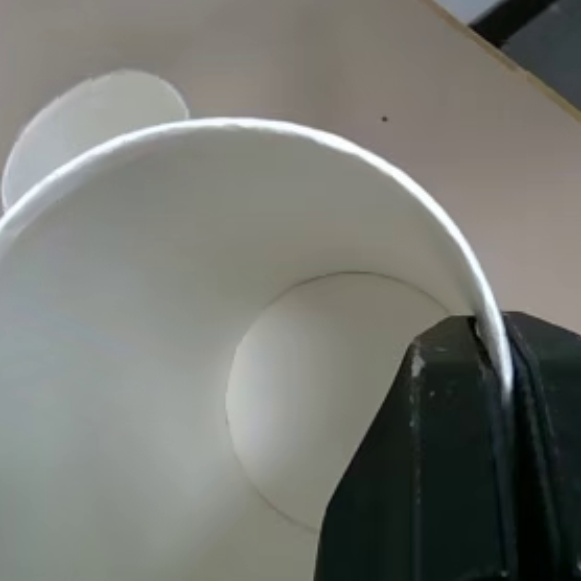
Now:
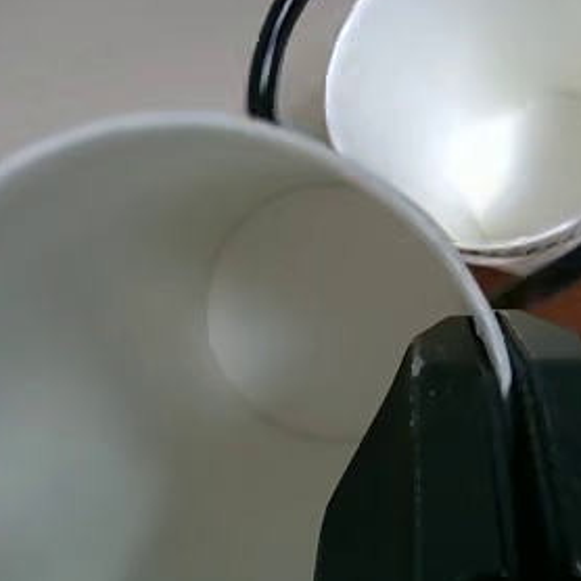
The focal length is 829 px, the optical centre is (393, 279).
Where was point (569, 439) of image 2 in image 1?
on the gripper
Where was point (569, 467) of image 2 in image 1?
on the gripper
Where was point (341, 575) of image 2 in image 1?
on the gripper
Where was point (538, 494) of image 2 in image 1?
on the gripper
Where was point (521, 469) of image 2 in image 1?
on the gripper
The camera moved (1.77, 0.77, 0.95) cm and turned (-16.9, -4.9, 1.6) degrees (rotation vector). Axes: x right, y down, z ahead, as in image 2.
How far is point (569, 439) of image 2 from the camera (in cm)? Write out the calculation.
In image 1: it moves with the camera, so can't triangulate
Depth by eye ≈ 6.8 cm
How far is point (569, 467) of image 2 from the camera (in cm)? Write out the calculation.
In image 1: it moves with the camera, so can't triangulate
Depth by eye ≈ 6.6 cm
